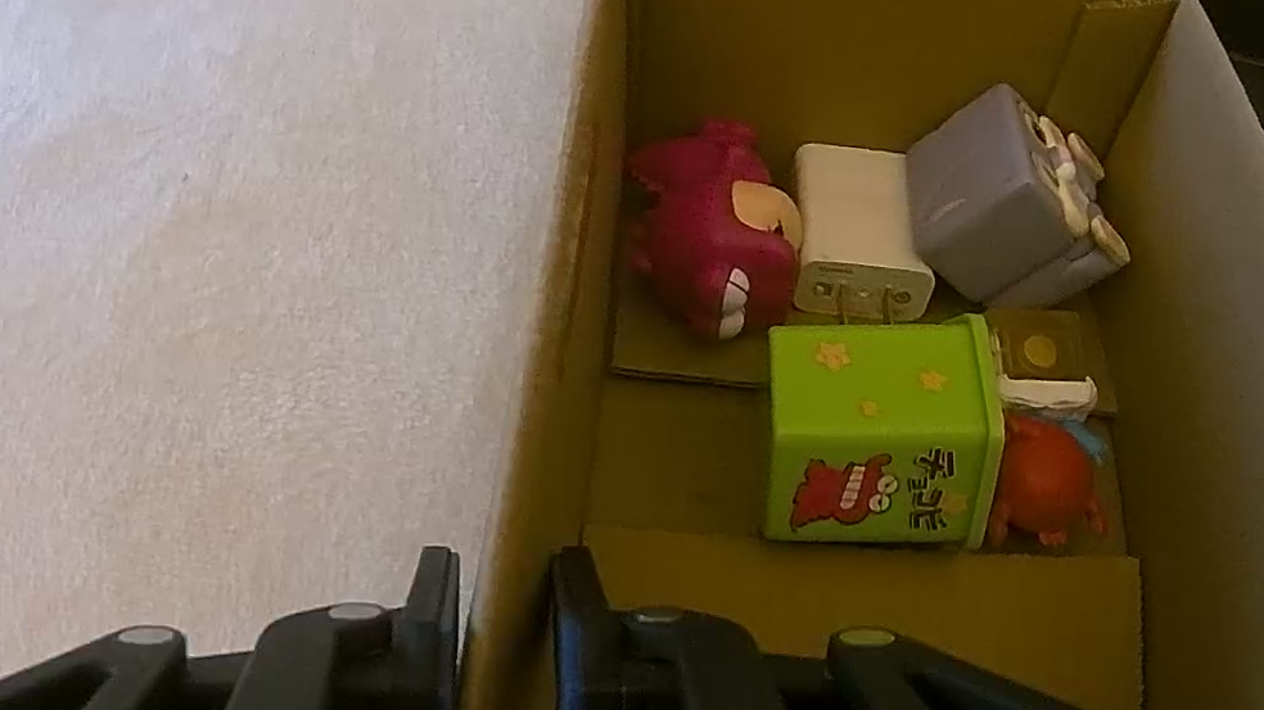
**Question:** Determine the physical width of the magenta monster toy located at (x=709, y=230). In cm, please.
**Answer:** 3.6 cm

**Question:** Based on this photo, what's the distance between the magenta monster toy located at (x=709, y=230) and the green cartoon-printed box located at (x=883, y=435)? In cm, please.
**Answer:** 6.3 cm

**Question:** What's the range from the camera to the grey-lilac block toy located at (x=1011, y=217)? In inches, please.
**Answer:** 7.8 in

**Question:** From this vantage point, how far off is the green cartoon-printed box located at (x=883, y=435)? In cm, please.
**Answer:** 17.1 cm

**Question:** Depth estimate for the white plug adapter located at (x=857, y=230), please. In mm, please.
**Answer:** 223 mm

